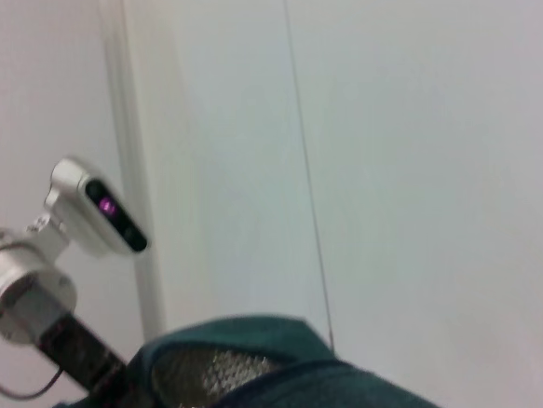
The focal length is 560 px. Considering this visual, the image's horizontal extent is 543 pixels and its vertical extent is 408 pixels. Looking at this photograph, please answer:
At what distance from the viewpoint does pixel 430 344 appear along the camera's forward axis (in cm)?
55.6

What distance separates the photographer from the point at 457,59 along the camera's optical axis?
18.98 inches

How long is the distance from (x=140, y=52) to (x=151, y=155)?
23.7 centimetres

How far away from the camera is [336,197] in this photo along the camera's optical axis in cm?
67.2

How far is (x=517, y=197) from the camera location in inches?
17.77

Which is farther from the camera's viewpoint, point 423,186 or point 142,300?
point 142,300

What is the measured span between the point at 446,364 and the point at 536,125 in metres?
0.24

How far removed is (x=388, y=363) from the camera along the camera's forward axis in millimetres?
619

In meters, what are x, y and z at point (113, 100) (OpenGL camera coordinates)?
(-0.401, 0.263, -1.450)

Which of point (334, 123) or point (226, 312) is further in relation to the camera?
point (226, 312)

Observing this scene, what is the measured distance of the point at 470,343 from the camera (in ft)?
1.68

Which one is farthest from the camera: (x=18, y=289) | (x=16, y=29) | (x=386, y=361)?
(x=16, y=29)

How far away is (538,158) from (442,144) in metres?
0.10

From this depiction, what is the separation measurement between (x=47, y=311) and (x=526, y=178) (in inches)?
14.71

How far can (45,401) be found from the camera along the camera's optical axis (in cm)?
134.7

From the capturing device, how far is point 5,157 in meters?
1.36

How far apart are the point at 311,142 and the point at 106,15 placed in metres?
0.97

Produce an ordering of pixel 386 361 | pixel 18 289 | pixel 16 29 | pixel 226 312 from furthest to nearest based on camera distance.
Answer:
pixel 16 29, pixel 226 312, pixel 386 361, pixel 18 289

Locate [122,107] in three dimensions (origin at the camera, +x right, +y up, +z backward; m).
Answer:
(-0.378, 0.245, -1.451)

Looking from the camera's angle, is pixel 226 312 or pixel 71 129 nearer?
pixel 226 312

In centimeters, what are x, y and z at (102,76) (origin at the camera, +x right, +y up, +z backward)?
(-42.1, 31.8, -143.6)

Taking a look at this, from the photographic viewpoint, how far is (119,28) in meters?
1.45

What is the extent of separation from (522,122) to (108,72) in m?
1.21
